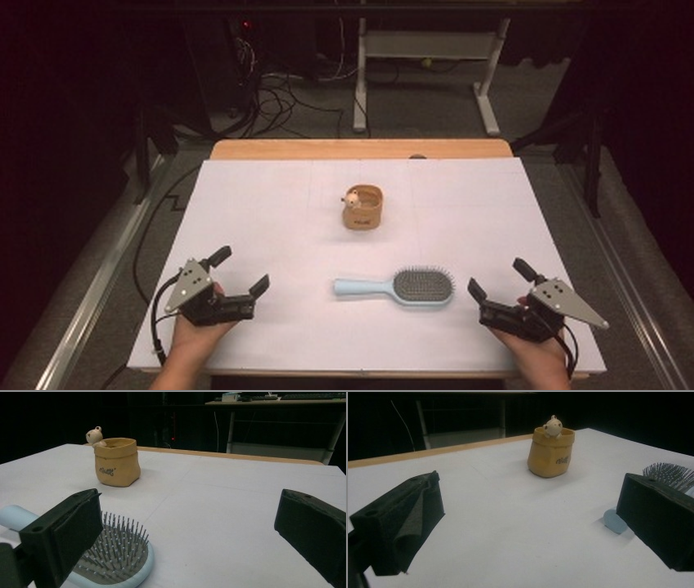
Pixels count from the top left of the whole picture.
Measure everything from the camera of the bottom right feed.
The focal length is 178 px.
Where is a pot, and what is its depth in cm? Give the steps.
Pixel: (551, 451)
Endpoints: (531, 448), (570, 455)
Apparent span = √((570 - 531)² + (455 - 448)²) = 40 px
Real span ≈ 7.4 cm
Distance = focal length × real span / apparent span = 178 × 7.4 / 40 = 32.9 cm
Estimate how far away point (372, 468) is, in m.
0.325
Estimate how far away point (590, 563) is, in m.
0.179
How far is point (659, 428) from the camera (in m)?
0.618
